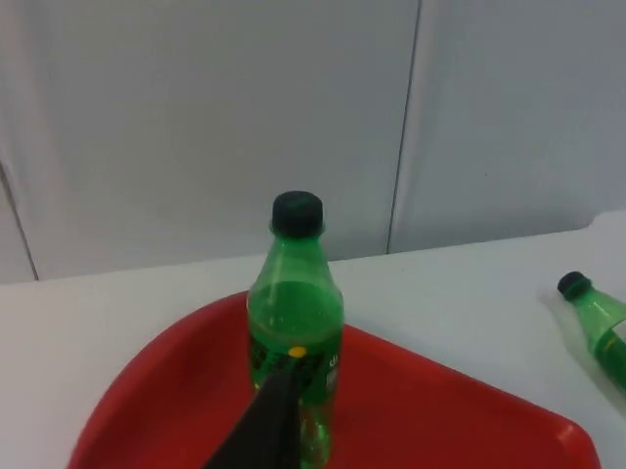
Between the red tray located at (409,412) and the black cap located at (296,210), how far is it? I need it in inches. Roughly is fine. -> 10 in
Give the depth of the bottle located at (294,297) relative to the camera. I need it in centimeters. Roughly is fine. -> 37 cm
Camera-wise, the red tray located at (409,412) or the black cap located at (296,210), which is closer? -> the black cap
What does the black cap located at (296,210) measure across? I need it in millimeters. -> 28 mm
